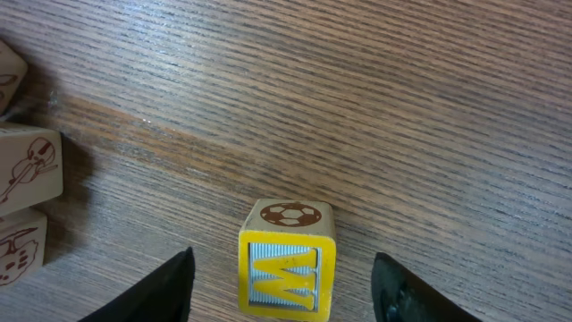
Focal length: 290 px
Question: Would rotating the camera to the right push the red drawing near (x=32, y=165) further from the centre of view?
Options: yes | no
Answer: yes

Question: Bucketing x into two bins where bin 0 is the left half, which does the red drawing fall in, column 1 or column 0?
Options: column 1 | column 0
Answer: column 0

Question: Treated as a south-up map, would the yellow-faced cube near (x=287, y=238) lie to the north of the red drawing?
Options: yes | no
Answer: yes

